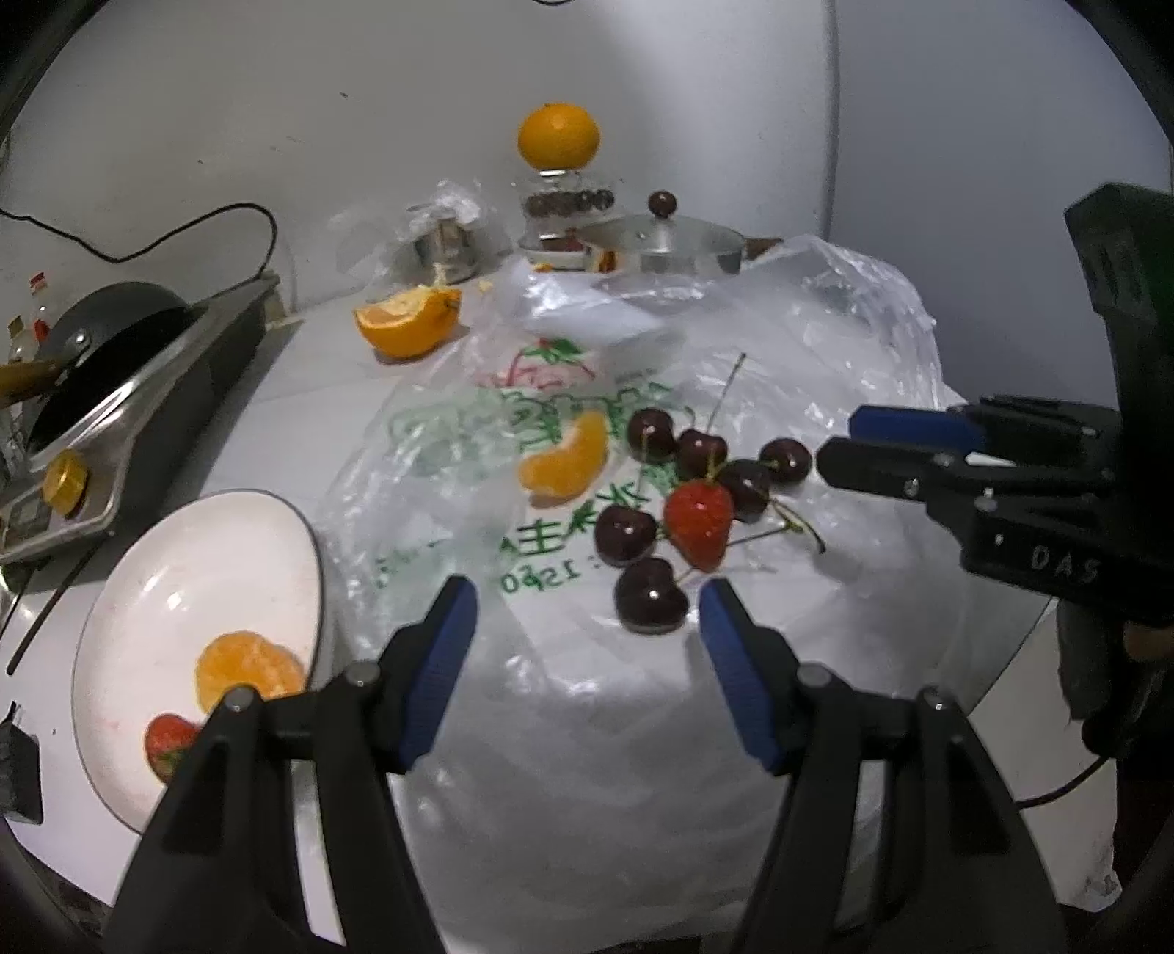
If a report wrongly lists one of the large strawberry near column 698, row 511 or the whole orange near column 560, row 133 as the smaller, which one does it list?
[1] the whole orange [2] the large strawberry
1
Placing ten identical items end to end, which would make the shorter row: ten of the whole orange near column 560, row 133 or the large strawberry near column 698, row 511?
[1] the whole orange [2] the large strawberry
2
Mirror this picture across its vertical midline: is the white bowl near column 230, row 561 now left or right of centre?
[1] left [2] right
2
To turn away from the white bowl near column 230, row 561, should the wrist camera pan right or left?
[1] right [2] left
1
